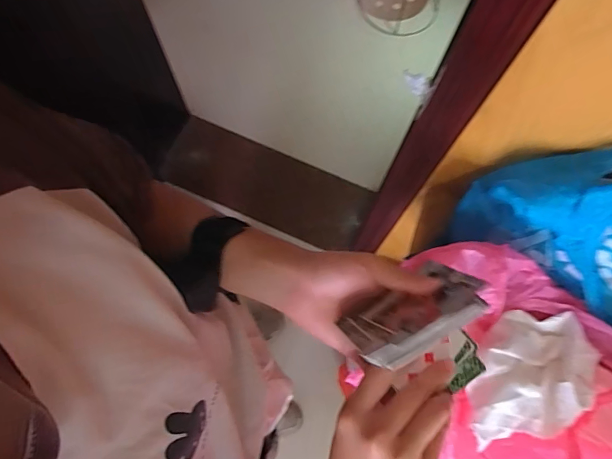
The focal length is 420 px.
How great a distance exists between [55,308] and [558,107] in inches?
20.40

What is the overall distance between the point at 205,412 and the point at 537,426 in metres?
0.406

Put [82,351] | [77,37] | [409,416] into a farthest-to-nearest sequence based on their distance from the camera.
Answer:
[77,37], [409,416], [82,351]

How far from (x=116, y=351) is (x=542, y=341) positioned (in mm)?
542

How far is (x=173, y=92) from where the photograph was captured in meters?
1.511

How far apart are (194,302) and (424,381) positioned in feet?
0.595

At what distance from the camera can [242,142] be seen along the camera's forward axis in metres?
1.551

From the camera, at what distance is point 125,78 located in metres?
1.476

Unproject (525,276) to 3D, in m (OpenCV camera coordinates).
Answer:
(0.298, 0.063, 0.572)

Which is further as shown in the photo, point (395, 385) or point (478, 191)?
point (478, 191)

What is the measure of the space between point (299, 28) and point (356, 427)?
73.17 inches

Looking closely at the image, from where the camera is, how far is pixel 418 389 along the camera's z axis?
30.4 centimetres

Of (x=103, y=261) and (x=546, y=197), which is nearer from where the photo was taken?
(x=103, y=261)

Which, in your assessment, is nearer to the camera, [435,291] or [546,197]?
[435,291]

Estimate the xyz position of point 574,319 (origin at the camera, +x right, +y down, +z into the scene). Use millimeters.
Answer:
(351, 117, 550)

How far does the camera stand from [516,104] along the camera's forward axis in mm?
501

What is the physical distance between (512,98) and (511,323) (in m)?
0.290

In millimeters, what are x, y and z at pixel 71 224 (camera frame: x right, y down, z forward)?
(-124, -3, 224)

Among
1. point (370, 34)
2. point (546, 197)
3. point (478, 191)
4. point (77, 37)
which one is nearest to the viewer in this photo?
point (546, 197)

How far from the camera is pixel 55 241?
0.710 ft

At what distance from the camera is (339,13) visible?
1.767 metres

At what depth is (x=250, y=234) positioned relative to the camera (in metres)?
0.359

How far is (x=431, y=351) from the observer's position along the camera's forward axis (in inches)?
13.28
